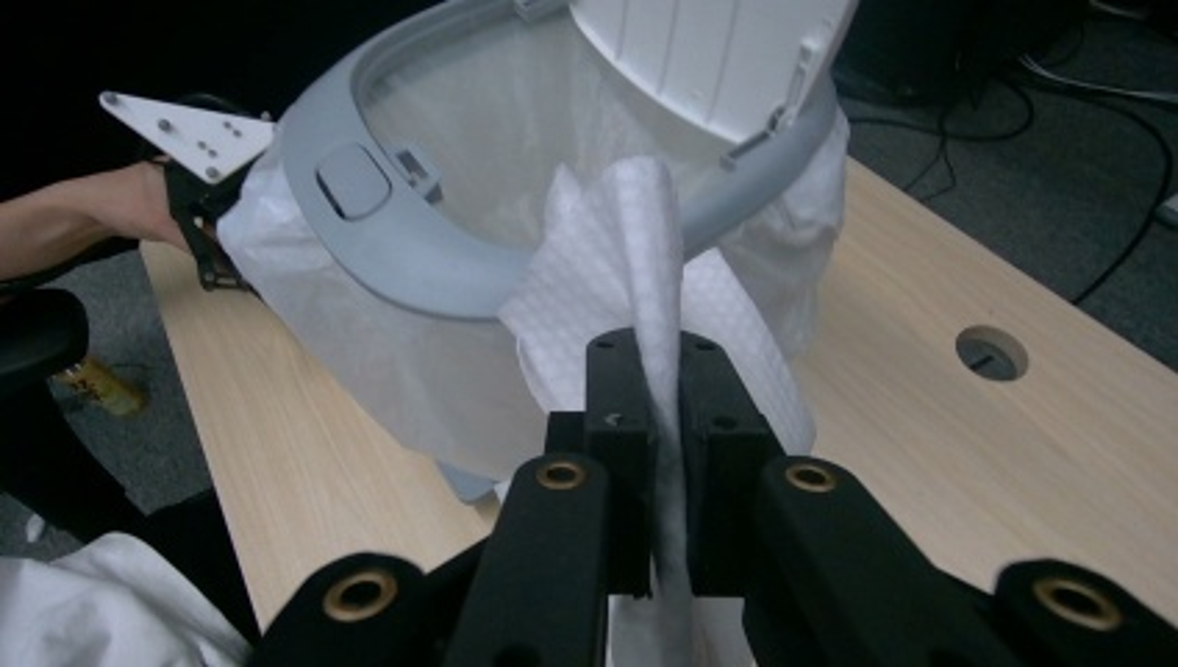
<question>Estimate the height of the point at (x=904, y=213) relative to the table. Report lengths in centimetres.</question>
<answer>It's 0.0 centimeters up.</answer>
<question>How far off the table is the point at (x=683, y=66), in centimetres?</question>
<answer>Its height is 23.8 centimeters.</answer>
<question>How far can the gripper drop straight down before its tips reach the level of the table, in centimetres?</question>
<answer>I'd estimate 29.2 centimeters.</answer>
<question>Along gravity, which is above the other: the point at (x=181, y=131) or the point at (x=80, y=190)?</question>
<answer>The point at (x=181, y=131) is higher.</answer>
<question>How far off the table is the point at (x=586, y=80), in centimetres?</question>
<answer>It's 20.0 centimeters up.</answer>
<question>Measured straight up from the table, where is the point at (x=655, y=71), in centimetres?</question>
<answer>It's 22.9 centimeters up.</answer>
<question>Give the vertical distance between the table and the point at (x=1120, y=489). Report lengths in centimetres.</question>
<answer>It's 0.0 centimeters up.</answer>
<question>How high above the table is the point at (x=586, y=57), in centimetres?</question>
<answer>It's 21.0 centimeters up.</answer>
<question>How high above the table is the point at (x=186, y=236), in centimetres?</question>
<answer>It's 10.4 centimeters up.</answer>
